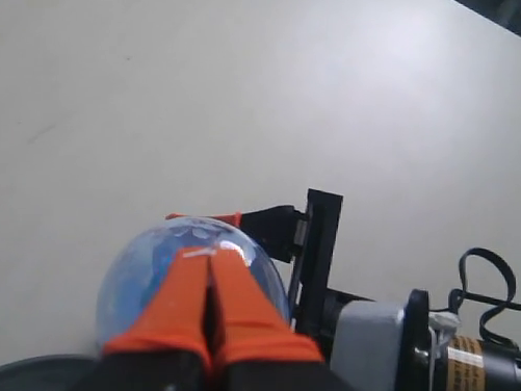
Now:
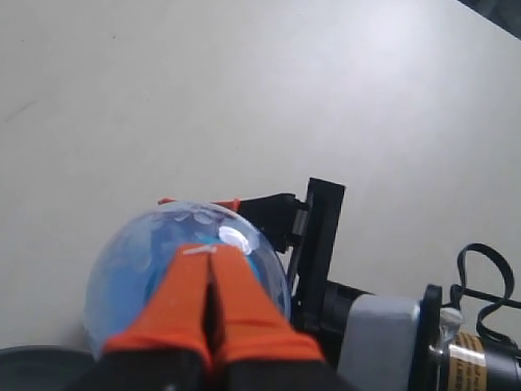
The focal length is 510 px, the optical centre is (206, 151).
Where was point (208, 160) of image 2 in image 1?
[215, 176]
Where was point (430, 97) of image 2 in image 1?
[434, 106]
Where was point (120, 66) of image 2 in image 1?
[130, 89]
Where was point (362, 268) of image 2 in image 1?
[369, 276]
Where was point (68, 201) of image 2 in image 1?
[84, 218]
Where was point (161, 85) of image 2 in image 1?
[170, 106]
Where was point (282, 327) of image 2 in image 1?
on the gripper
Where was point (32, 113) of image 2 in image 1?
[50, 138]
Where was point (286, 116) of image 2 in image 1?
[291, 131]
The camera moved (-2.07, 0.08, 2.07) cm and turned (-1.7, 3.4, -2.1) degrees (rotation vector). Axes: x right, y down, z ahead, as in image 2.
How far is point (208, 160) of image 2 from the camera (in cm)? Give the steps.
Match in image 1: (215, 176)
Lens distortion: small
With the camera's turn undone = (215, 176) rotated by (1.7, -3.4, 2.1) degrees = (184, 161)
Parallax in x = 184 - 208 = -24 px
Pixels from centre = 184 - 206 = -22 px
Depth = (focal length * move right - pixels from centre * move ahead) / parallax = (510 * (-2.07) - (-22) * 2.07) / (-24) = (-1055.7 - (-45.54)) / (-24) = -1010.16 / (-24) = 42.1 cm
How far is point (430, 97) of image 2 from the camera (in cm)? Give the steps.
Match in image 1: (434, 106)
Lens distortion: small
With the camera's turn undone = (434, 106) rotated by (1.7, -3.4, 2.1) degrees = (401, 100)
Parallax in x = 401 - 430 = -29 px
Pixels from centre = 401 - 206 = 195 px
Depth = (focal length * move right - pixels from centre * move ahead) / parallax = (510 * (-2.07) - 195 * 2.07) / (-29) = (-1055.7 - 403.65) / (-29) = -1459.35 / (-29) = 50.3 cm
